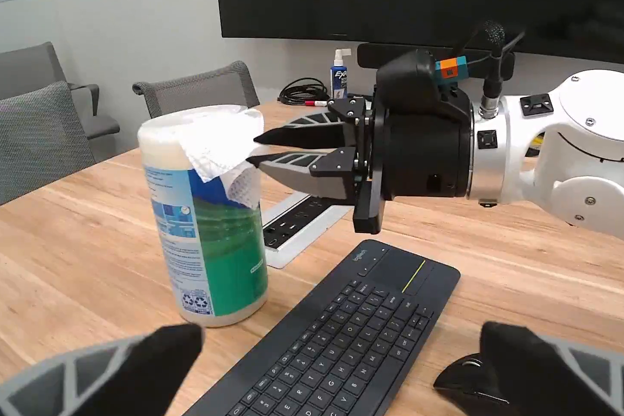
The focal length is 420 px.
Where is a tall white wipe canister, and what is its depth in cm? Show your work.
Pixel: (204, 190)
Endpoints: (157, 226), (259, 207)
Apparent size = √((259 - 157)² + (226 - 207)²) = 104 px
Actual size ≈ 9.9 cm
Distance = focal length · actual size / apparent size = 420 · 9.9 / 104 = 40.0 cm
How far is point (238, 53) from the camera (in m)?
1.65
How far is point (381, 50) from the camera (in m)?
1.21
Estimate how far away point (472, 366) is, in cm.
36.0
